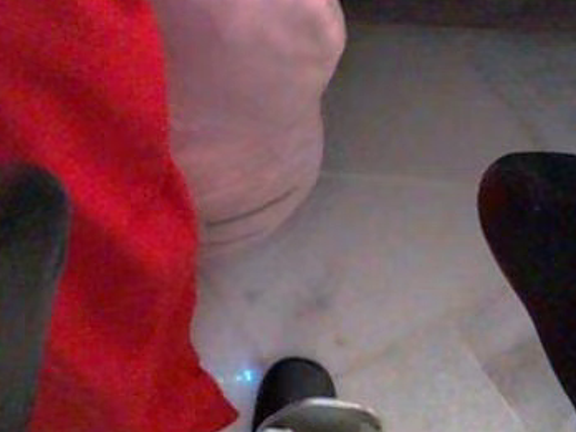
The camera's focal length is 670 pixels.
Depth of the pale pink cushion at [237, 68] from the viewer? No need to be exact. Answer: Its depth is about 31 centimeters.
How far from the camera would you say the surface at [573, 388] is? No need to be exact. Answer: I'd say 9 centimeters.
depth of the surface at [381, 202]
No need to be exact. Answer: 62 centimeters, roughly.
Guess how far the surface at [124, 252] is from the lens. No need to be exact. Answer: The depth is 30 centimeters.
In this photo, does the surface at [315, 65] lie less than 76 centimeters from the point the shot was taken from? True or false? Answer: True
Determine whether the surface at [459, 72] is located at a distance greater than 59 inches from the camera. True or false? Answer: False
